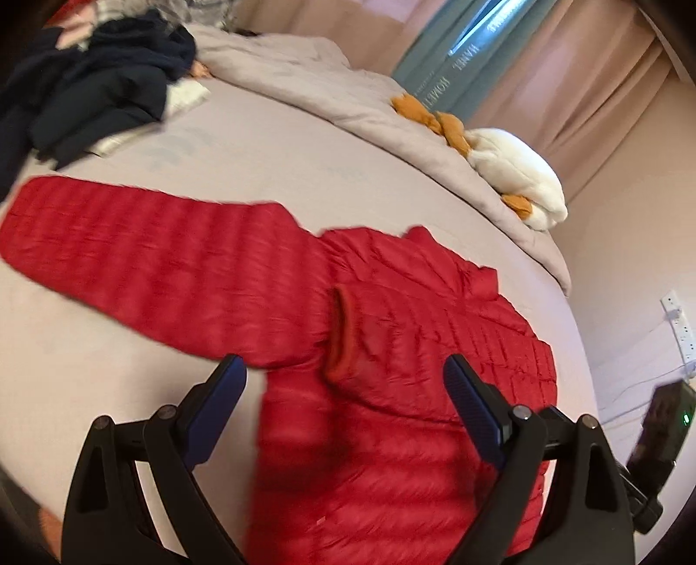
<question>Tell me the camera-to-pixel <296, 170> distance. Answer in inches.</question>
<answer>15.3 inches</answer>
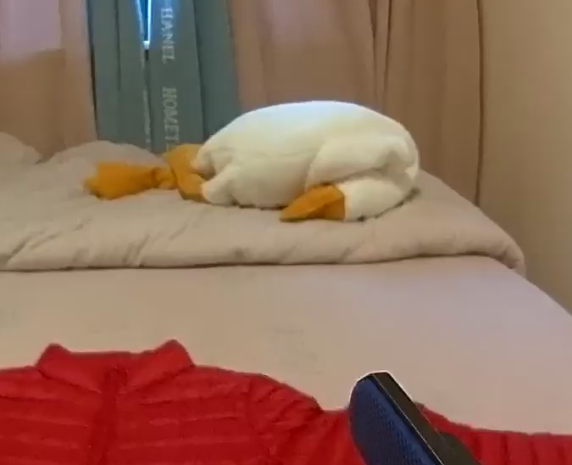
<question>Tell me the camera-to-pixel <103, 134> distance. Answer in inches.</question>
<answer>62.0 inches</answer>
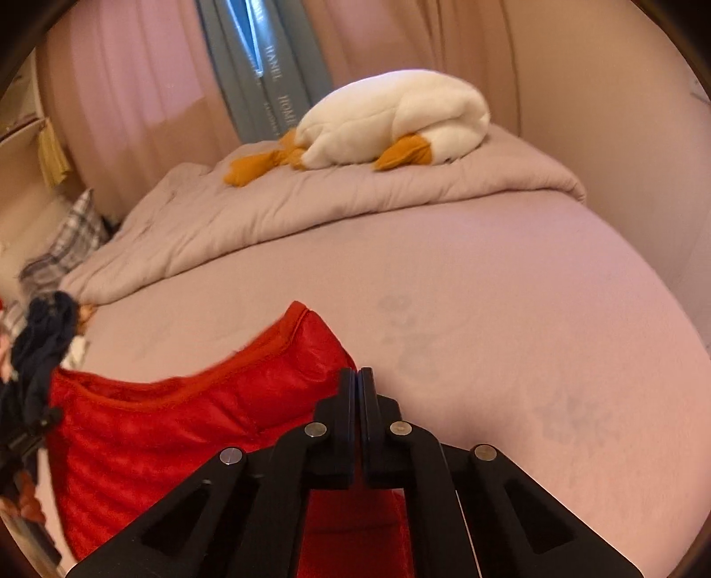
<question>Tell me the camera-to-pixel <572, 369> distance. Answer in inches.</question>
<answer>8.8 inches</answer>
